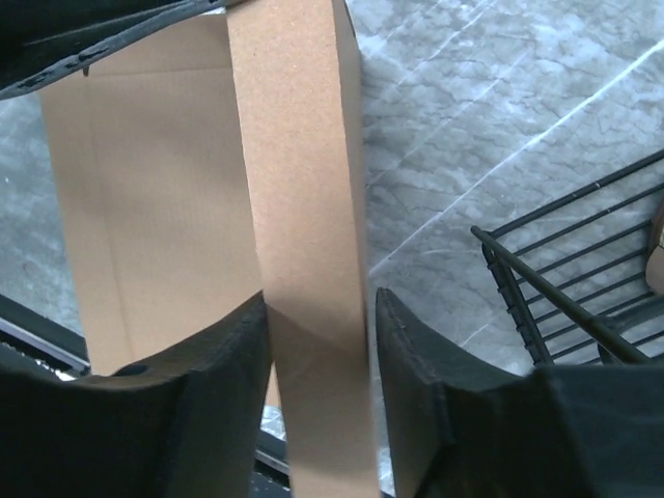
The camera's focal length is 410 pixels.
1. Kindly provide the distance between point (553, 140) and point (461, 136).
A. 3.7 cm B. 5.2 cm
B.
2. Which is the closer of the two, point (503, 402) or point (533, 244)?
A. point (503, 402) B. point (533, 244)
A.
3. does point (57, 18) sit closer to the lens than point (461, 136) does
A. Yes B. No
A.
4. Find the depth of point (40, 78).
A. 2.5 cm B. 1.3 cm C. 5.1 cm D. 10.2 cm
D.
